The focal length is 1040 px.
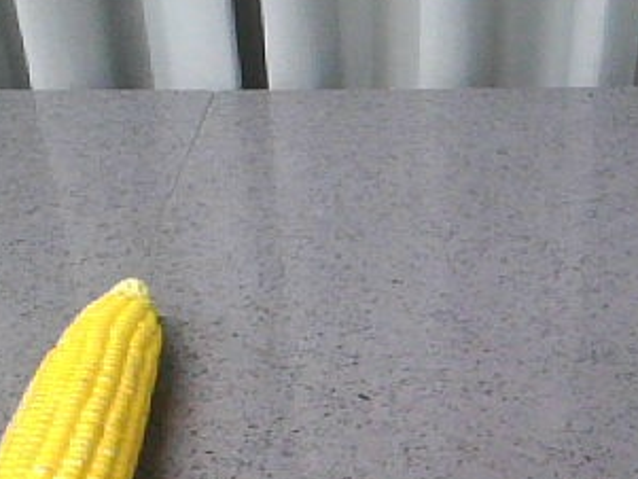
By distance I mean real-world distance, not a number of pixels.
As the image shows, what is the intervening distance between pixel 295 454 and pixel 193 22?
40.9 cm

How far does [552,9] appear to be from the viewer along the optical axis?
730 millimetres

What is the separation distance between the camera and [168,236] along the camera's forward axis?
58.5 cm

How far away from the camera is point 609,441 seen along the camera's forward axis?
0.419 meters

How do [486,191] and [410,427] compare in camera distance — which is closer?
[410,427]

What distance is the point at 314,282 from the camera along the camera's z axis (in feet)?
1.755

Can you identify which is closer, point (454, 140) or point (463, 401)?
point (463, 401)

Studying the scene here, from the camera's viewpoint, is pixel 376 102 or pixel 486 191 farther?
pixel 376 102

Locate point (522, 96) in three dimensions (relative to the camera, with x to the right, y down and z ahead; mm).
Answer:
(144, -101, 738)

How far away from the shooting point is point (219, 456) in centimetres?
42.5

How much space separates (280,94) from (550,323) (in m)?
0.329

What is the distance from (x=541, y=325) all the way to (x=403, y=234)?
0.111 metres

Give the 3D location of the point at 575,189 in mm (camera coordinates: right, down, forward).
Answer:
(152, -30, 612)

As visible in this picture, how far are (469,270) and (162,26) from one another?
0.331 meters

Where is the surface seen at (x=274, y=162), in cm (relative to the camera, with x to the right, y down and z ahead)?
(-2.8, -4.8, 66.0)

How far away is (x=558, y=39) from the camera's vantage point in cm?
73.7

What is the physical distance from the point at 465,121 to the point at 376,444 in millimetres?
332

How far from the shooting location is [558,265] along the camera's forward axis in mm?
538

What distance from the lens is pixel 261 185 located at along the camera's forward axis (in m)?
0.634

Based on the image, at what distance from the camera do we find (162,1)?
745mm

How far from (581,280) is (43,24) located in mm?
439

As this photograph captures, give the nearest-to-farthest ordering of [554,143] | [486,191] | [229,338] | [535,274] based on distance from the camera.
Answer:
[229,338] < [535,274] < [486,191] < [554,143]

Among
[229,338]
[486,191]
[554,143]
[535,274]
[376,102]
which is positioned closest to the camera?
[229,338]
